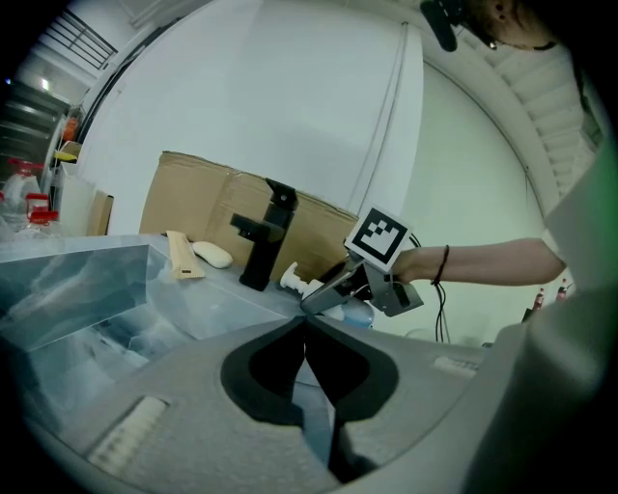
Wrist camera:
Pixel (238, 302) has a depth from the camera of 7.7 inches.
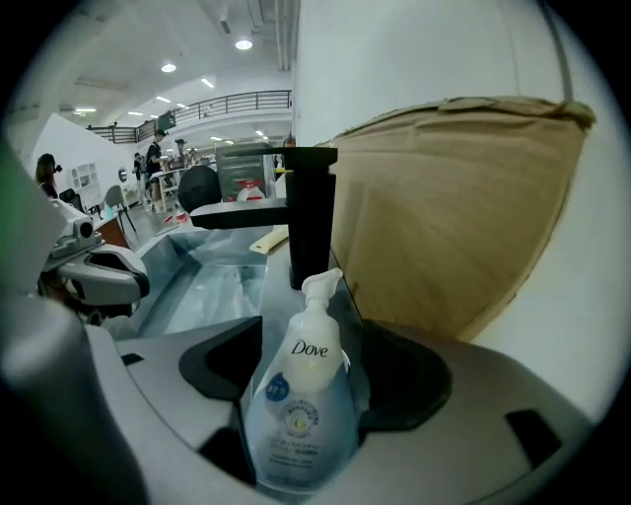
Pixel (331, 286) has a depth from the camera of 5.9 inches.
